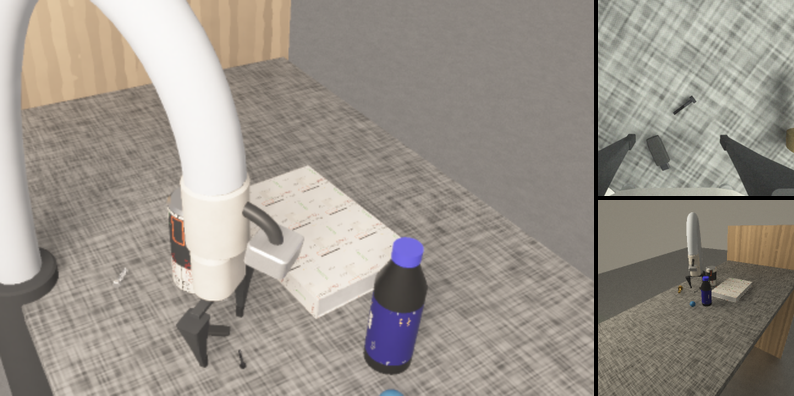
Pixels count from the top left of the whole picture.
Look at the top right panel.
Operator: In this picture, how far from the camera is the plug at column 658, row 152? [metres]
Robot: approx. 0.157 metres
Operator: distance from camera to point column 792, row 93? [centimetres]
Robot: approx. 16.3 centimetres
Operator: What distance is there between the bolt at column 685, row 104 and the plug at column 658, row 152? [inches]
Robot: approx. 2.0 inches
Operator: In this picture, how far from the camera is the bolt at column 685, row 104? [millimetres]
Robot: approx. 153 millimetres
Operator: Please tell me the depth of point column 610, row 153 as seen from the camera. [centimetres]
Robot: approx. 10.3 centimetres
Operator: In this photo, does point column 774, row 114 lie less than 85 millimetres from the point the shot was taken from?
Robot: no
